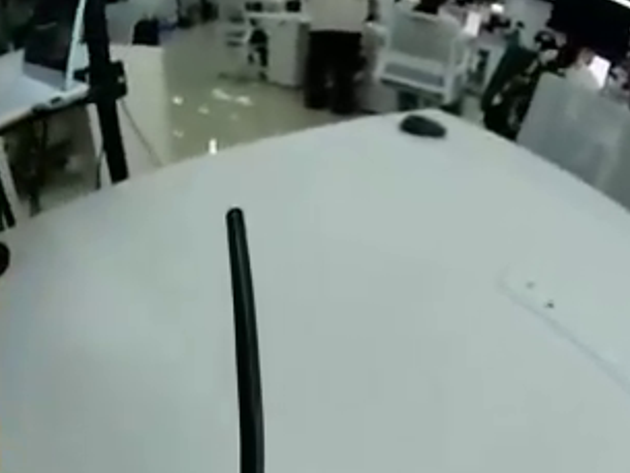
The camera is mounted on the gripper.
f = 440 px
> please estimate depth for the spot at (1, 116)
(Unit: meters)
The depth is 0.411 m.
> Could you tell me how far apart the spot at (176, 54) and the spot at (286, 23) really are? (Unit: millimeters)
1731 mm or so.
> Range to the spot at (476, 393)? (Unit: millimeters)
About 324 mm.
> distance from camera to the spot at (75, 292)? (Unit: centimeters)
Somewhere near 36.7 cm.
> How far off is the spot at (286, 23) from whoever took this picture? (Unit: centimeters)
That's 370.7 cm.
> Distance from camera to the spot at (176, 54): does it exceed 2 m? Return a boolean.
True
